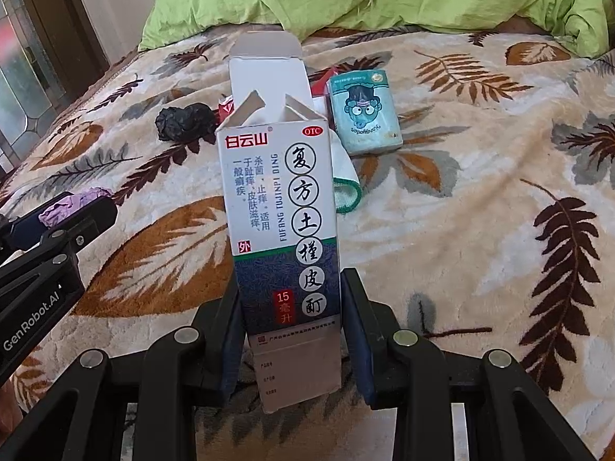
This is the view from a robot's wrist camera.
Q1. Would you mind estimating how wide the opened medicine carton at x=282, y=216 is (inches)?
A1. 1.4 inches

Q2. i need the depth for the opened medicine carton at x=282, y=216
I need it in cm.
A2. 10.0 centimeters

